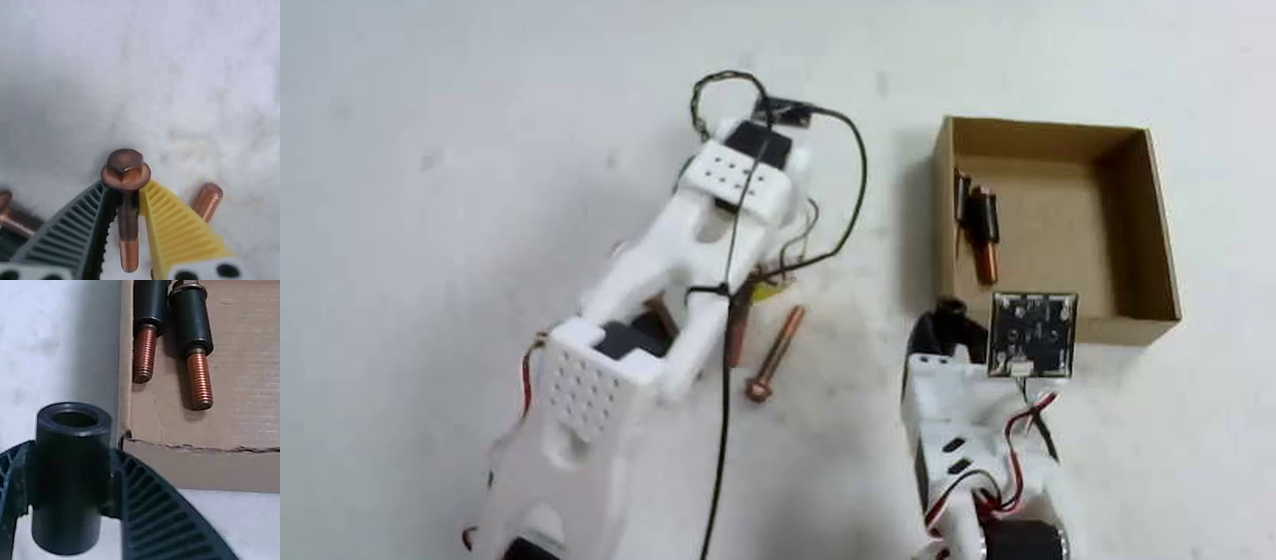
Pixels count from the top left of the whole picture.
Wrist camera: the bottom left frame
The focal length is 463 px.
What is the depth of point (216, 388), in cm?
23.4
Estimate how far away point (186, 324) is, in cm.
23.7
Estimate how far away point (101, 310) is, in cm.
26.9
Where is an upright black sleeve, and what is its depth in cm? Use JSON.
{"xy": [72, 487], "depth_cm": 12.0}
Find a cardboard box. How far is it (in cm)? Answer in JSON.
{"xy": [259, 456], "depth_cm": 17.3}
